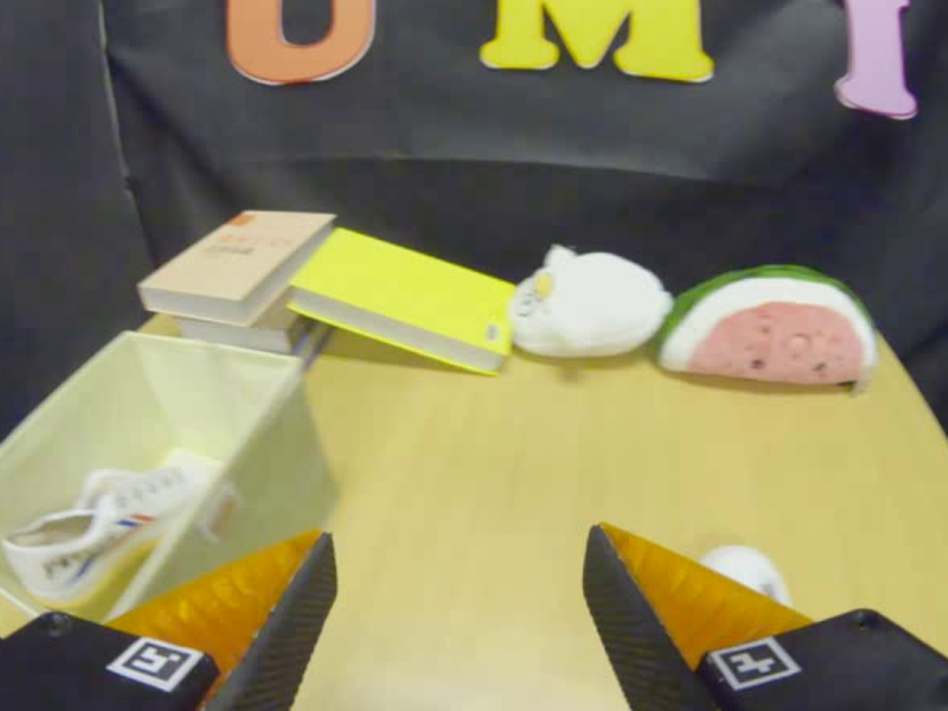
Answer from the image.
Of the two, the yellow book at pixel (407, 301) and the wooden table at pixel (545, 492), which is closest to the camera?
wooden table
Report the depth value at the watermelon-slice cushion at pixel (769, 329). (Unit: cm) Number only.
50.9
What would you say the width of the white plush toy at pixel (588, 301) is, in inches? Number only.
7.3
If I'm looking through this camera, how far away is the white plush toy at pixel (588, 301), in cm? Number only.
57.2
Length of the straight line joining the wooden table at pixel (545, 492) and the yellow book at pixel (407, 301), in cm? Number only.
29.1
